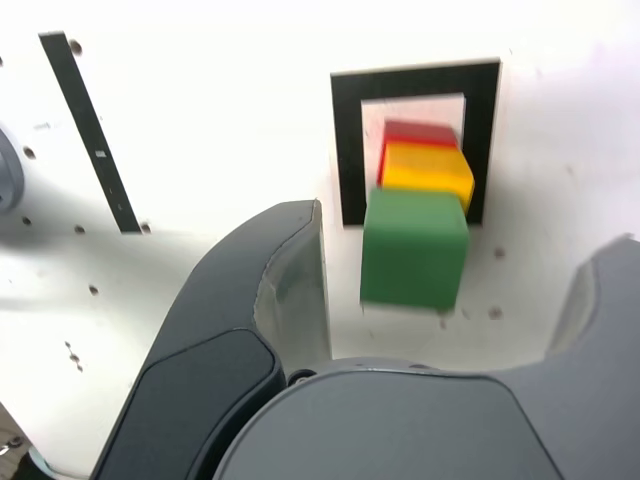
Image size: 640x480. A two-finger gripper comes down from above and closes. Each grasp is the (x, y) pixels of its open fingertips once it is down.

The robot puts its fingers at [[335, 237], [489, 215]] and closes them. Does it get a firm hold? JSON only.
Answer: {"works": true}

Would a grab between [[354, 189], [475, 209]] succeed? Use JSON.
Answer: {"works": true}

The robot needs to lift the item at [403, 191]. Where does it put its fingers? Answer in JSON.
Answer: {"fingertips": [[342, 217], [477, 230]]}

